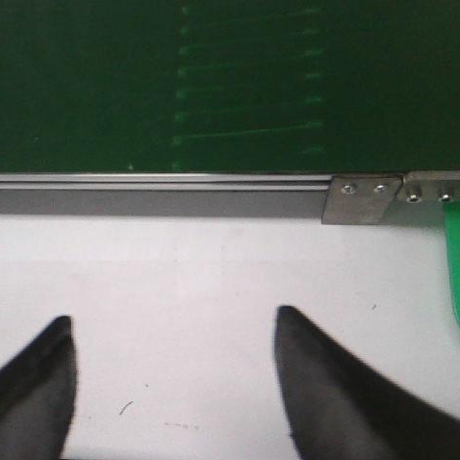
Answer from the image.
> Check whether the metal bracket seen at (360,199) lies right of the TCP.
yes
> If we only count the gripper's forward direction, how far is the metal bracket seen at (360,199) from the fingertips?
about 13.5 cm
